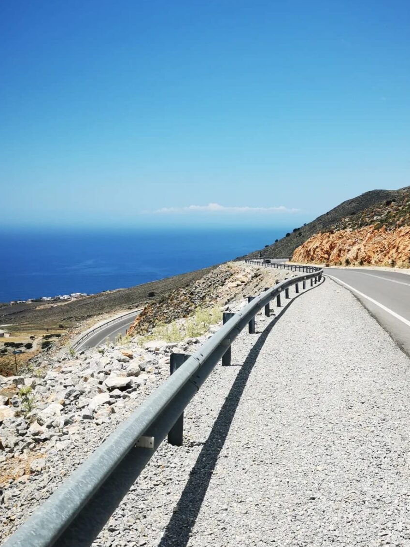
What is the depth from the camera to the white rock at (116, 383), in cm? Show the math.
Edges: (103, 383), (133, 382)
True span across the view ≈ 38.2 cm
Span in the image = √((133 − 103)² + (383 − 382)²) = 30 px
Focal length ≈ 460 px
Distance from the camera = focal length × true span / span in the image = 460 × 38.2 / 30 = 585.7 cm
